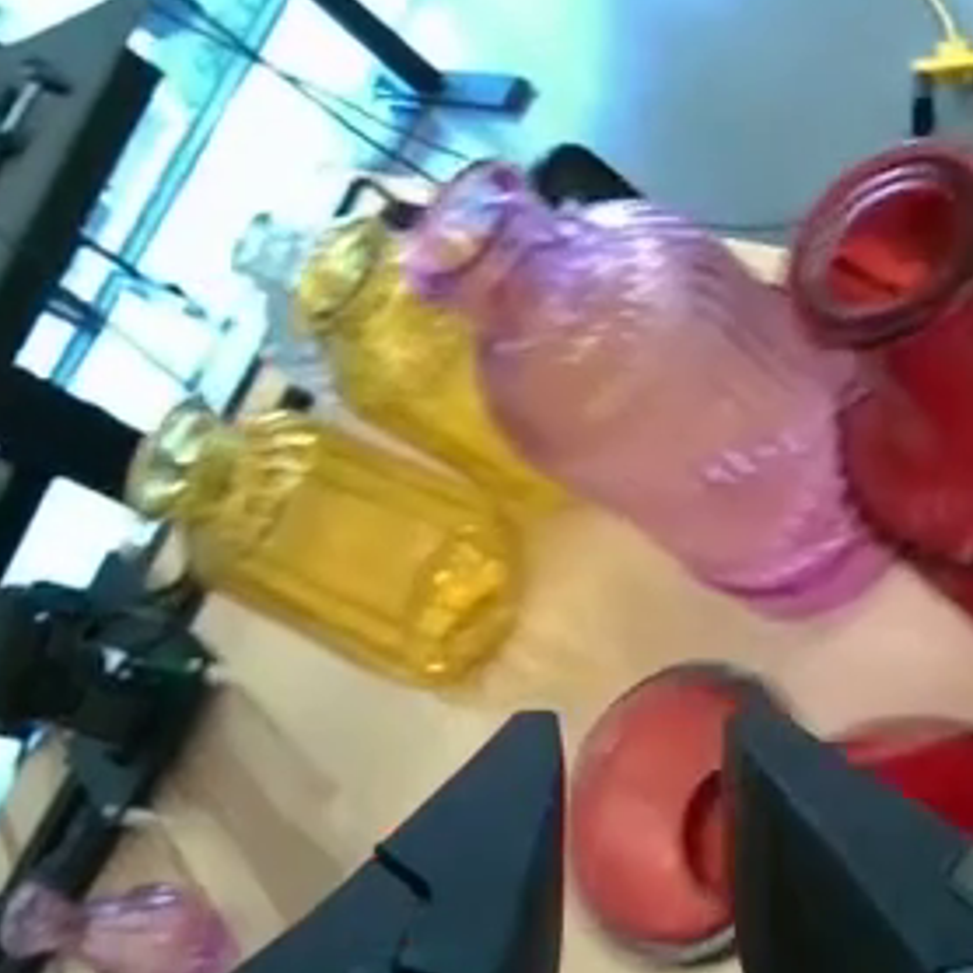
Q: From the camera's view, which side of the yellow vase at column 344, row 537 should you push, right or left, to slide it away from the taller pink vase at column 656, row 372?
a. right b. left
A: a.
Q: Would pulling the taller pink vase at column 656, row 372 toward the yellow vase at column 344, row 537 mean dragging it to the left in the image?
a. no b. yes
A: b.
